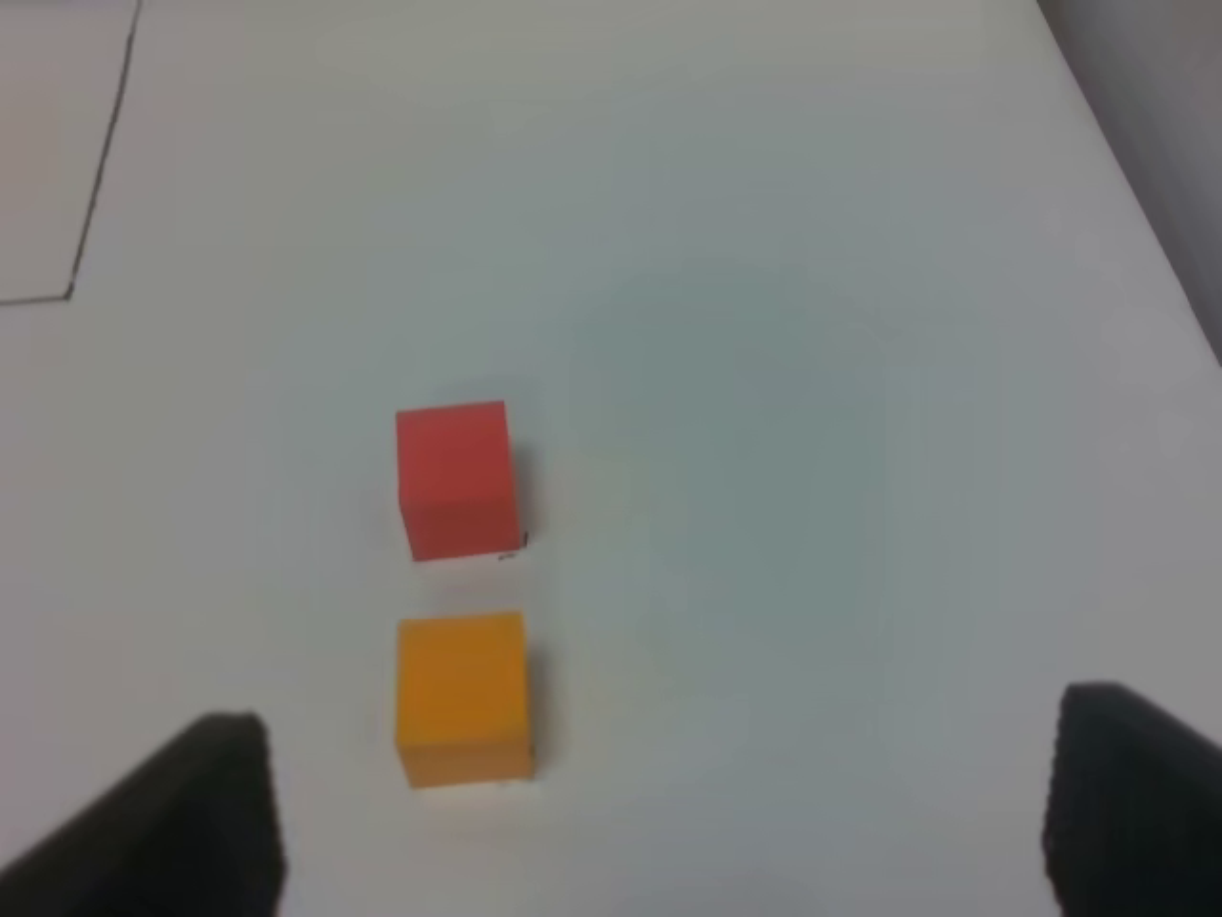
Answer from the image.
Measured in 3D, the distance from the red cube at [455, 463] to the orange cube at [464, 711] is 9.1 cm.
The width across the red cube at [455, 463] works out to 3.8 cm.
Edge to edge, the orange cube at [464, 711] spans 3.9 cm.
